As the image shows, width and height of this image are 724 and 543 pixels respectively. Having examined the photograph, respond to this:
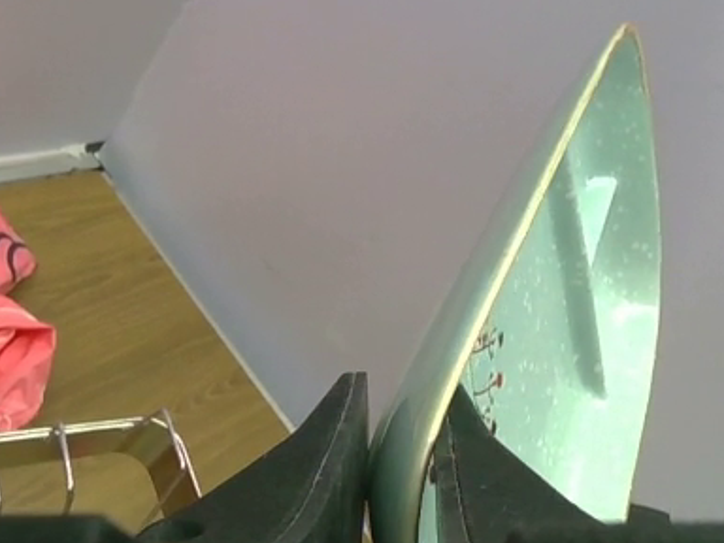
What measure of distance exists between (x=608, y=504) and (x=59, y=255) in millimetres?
675

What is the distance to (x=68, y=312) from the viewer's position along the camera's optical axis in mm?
751

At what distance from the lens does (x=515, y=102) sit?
0.64 meters

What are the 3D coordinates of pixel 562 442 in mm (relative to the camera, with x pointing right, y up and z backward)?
(65, -56, -233)

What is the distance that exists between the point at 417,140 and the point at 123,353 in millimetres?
360

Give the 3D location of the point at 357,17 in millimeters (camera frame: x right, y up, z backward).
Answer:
(-3, 237, -703)

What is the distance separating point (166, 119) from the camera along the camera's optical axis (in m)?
0.87

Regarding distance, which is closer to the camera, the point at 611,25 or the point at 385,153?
the point at 611,25

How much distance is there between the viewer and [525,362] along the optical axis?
206 millimetres

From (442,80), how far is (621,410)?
0.47m

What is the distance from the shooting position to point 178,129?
0.87 m

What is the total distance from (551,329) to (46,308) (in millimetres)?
628

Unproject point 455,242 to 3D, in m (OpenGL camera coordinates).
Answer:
(0.091, 0.028, -0.711)

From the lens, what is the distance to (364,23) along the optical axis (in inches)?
27.61

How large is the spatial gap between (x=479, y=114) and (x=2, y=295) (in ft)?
1.54

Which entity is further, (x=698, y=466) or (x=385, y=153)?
(x=385, y=153)

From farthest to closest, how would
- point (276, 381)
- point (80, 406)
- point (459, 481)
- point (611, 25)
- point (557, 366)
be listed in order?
point (276, 381), point (80, 406), point (611, 25), point (557, 366), point (459, 481)

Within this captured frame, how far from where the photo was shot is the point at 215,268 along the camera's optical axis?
89.5 centimetres

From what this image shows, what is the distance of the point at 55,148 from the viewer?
0.88 m

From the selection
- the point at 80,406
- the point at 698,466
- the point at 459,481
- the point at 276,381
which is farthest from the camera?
the point at 276,381

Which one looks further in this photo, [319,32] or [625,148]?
[319,32]

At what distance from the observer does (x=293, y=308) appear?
0.85m

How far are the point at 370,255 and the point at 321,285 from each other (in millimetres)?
77
